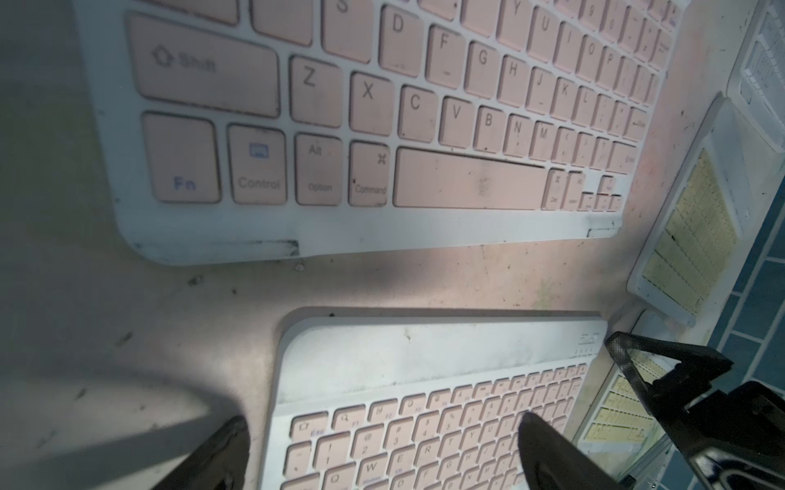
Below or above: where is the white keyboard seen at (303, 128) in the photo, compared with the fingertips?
above
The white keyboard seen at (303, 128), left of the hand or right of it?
left
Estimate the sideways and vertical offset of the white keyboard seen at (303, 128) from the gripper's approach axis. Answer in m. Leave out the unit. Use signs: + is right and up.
(-0.023, 0.084)
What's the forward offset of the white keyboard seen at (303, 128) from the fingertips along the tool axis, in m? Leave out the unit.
0.022
